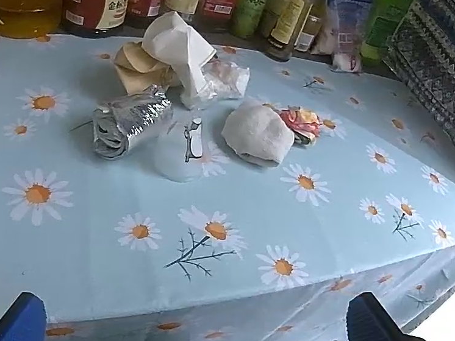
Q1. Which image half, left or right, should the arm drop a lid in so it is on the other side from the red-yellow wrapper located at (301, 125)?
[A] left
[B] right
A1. [A]

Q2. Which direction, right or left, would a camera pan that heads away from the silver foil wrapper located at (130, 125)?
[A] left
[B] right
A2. [B]

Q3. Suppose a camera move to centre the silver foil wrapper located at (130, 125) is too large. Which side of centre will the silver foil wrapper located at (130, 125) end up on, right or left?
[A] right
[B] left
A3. [A]

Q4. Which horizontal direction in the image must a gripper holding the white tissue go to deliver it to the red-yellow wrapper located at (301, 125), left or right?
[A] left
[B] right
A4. [B]

